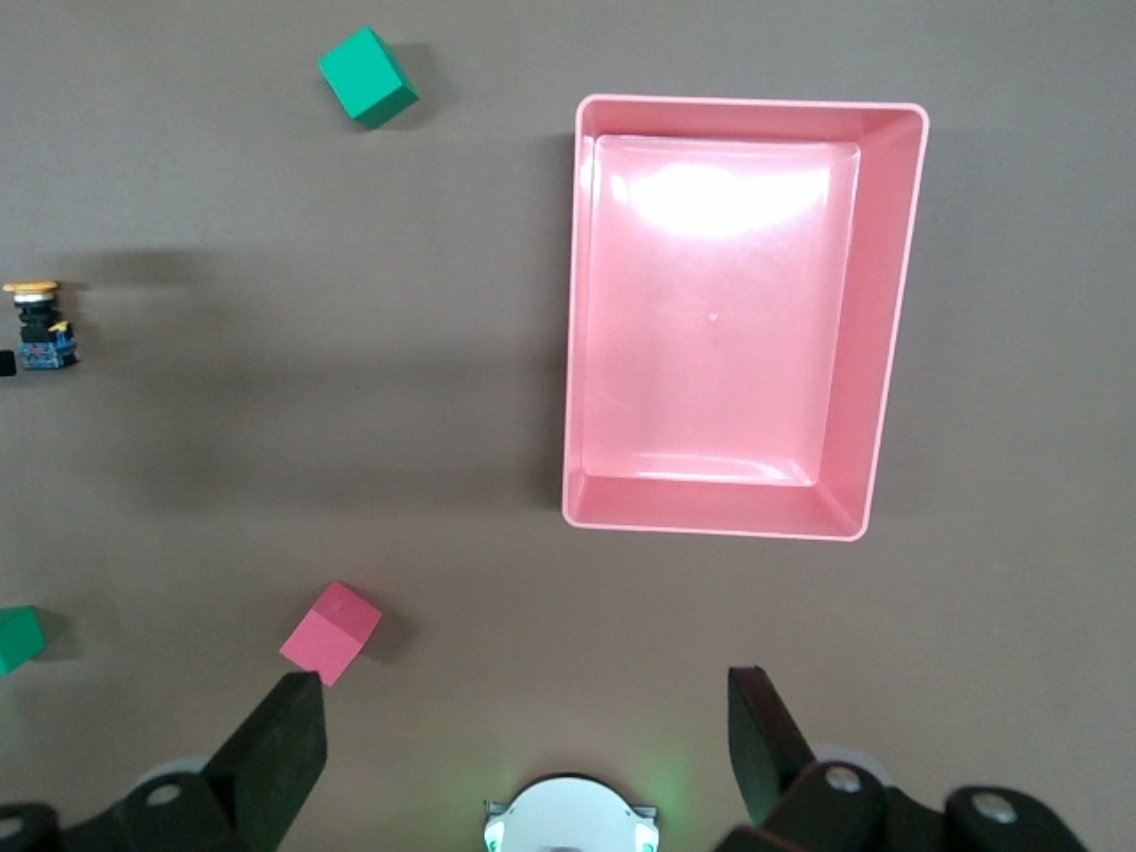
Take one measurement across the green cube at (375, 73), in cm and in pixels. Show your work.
Actual size ≈ 5.3 cm
Opposite edges: (339, 98), (397, 59)
Apparent size = √((397 − 339)² + (98 − 59)²) = 70 px
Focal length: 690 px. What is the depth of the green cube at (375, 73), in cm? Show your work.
Depth = focal length × actual size ÷ apparent size = 690 × 5.3 ÷ 70 = 52.2 cm
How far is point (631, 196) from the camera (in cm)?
58.1
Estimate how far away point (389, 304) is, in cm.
62.3
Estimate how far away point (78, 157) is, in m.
0.605
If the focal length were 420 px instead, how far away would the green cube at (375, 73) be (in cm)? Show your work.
Depth = focal length × actual size ÷ apparent size = 420 × 5.3 ÷ 70 = 31.8 cm
